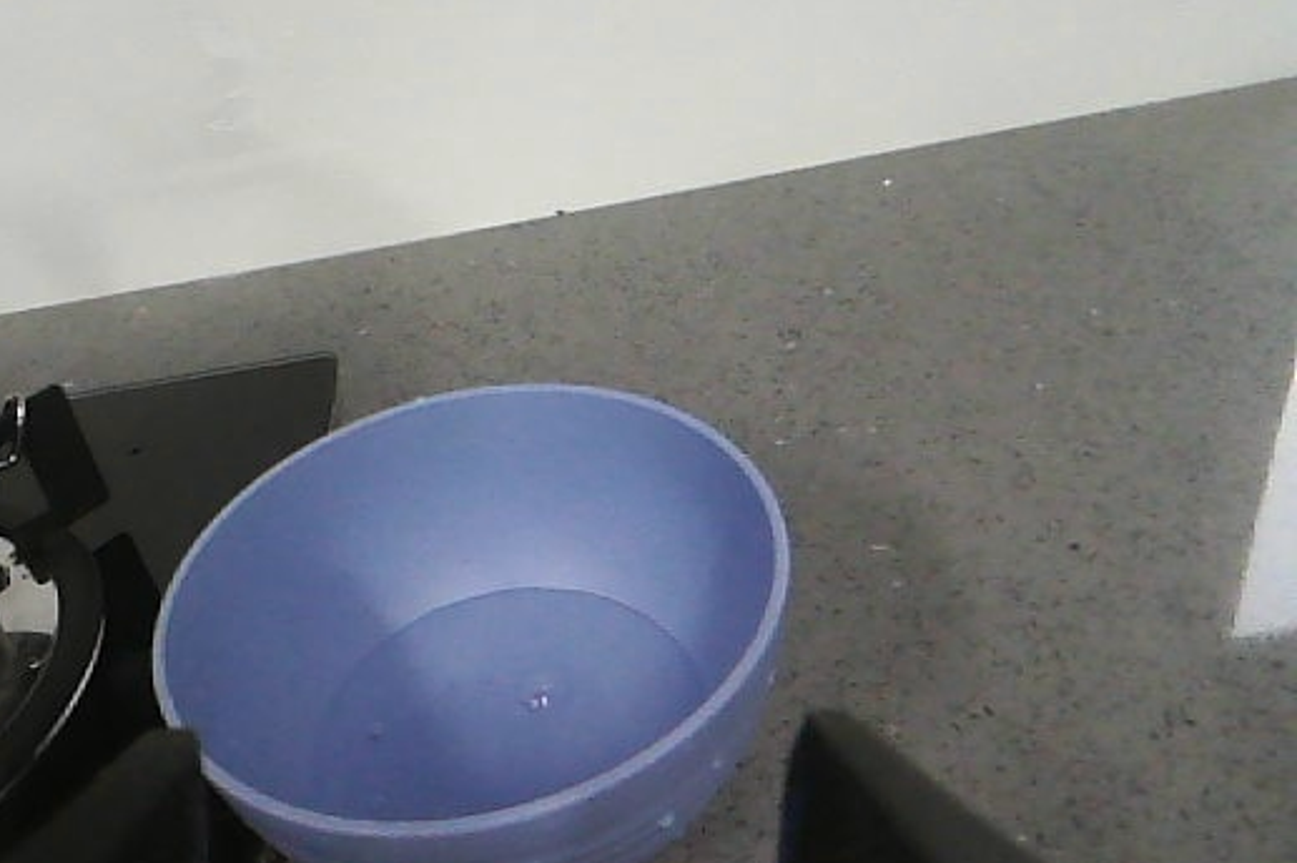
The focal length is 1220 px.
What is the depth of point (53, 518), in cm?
42.5
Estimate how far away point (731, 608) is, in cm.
30.7
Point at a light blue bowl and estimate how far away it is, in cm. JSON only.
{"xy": [462, 656], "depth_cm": 35.4}
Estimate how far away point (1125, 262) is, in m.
0.471
